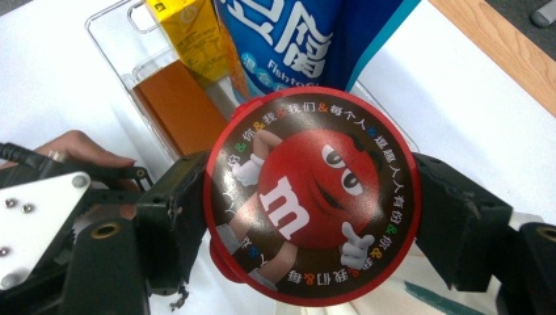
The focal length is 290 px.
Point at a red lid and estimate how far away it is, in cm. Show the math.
Location: (314, 188)
Endpoints: (205, 196), (420, 196)
Apparent size = 420 - 205 = 215 px
Actual size: about 6.4 cm
Distance from the camera = focal length * actual size / apparent size = 290 * 6.4 / 215 = 8.6 cm
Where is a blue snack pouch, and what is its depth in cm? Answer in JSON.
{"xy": [302, 42], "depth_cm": 15.0}
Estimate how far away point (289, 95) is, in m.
0.085
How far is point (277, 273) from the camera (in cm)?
8.2
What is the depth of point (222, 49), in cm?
26.3
